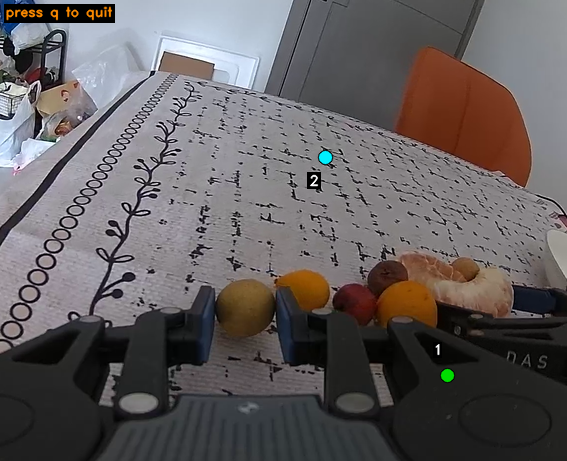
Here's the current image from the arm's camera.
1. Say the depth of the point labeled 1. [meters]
Approx. 0.068 m.
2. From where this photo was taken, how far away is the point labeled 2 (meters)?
Approx. 0.366 m.
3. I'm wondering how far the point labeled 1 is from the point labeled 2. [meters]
Approx. 0.316 m.
